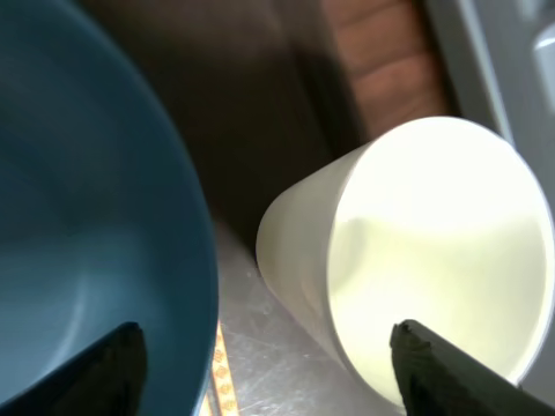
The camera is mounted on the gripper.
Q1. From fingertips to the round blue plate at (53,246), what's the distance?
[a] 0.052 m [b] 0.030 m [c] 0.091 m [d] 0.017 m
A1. c

